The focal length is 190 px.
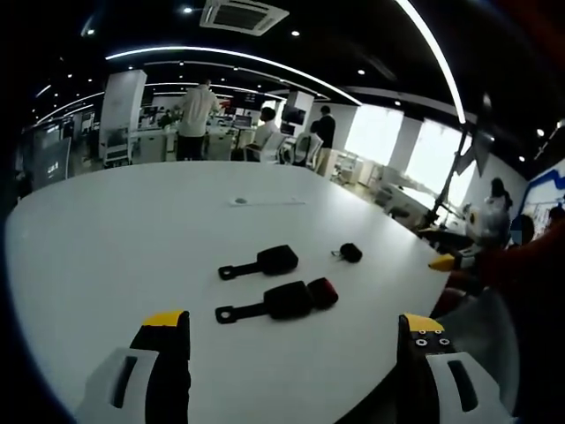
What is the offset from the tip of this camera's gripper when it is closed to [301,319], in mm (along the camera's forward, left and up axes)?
(161, -13, -93)

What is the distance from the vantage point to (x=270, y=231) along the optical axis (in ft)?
1.56

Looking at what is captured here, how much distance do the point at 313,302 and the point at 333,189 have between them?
781mm

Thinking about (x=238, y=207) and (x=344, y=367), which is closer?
(x=344, y=367)

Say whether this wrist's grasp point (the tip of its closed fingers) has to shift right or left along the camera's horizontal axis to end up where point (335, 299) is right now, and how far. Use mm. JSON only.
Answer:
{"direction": "right", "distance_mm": 76}

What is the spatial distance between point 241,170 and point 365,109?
536.6 centimetres

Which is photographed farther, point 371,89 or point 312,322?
point 371,89

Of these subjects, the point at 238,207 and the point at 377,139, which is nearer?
the point at 238,207

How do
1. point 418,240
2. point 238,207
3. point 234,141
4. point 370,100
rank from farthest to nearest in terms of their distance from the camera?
1. point 370,100
2. point 234,141
3. point 418,240
4. point 238,207

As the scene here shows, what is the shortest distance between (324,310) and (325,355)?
88 mm

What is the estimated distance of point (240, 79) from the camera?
175.20 inches

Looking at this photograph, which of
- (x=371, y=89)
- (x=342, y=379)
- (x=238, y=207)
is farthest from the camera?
(x=371, y=89)

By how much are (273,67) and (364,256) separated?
5.48 meters

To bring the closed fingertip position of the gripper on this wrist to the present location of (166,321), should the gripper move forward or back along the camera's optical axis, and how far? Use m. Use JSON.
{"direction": "back", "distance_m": 0.038}

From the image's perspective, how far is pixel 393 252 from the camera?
545 millimetres

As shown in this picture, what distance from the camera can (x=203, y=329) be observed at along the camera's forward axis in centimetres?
21.5

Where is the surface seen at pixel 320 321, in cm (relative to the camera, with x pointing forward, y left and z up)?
(28.0, -4.8, -15.9)

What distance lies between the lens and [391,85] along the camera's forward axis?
9.909 ft

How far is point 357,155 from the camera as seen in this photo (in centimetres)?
491.4

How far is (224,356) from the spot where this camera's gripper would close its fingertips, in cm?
16.5

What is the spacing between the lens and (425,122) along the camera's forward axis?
3.25 meters

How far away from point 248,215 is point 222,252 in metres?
0.17

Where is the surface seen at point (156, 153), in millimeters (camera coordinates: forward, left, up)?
(2223, 2123, 1147)

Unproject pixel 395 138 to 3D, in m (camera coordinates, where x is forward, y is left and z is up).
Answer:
(3.983, -2.727, 2.308)

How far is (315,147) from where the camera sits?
2.78 m

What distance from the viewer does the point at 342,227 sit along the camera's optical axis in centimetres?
60.5

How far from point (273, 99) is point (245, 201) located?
6399 millimetres
